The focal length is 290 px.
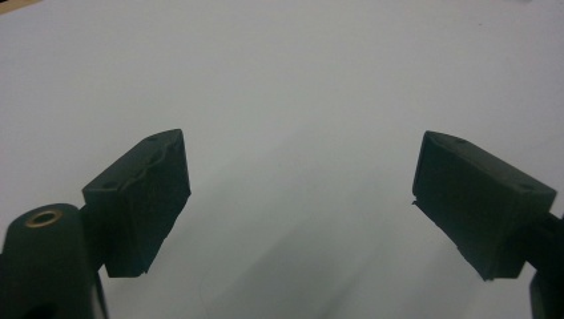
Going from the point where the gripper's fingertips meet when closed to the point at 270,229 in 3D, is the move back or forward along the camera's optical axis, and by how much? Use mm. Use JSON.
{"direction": "forward", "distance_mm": 29}

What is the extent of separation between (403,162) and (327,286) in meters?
0.078

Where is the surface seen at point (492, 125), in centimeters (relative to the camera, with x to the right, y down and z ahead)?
(12.5, -2.0, 16.9)

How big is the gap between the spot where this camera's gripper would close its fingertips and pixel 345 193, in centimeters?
5.2

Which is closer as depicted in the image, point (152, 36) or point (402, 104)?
point (402, 104)

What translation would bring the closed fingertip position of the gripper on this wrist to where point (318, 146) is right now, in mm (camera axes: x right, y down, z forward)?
(16, -3, 59)

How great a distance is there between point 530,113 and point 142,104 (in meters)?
0.249

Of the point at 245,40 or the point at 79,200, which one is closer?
the point at 79,200

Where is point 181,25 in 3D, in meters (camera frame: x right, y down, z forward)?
(-0.094, -0.125, 0.269)

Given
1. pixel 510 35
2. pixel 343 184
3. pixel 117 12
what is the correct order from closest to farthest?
pixel 343 184 < pixel 510 35 < pixel 117 12

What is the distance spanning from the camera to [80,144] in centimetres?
17.8

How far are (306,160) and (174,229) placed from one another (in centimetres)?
7.7

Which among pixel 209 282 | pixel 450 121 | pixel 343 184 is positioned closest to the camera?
pixel 209 282

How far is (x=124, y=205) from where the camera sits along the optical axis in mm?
68

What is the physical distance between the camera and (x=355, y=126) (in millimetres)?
175

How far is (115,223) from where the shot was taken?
69 millimetres

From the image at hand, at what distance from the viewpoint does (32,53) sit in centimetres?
25.3

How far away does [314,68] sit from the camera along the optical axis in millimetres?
214

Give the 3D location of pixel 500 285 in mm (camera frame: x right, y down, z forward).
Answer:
(88, 51, 116)

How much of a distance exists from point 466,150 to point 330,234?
0.232 ft

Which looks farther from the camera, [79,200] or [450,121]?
[450,121]

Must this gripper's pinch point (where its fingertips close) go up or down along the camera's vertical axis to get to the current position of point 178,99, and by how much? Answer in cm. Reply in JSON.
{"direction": "up", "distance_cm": 3.8}

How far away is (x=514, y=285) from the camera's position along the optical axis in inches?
4.55

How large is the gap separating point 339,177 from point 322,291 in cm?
5.8

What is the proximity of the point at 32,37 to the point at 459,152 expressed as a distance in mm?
363

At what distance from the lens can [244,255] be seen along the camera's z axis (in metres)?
0.129

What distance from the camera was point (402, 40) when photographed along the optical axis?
231 millimetres
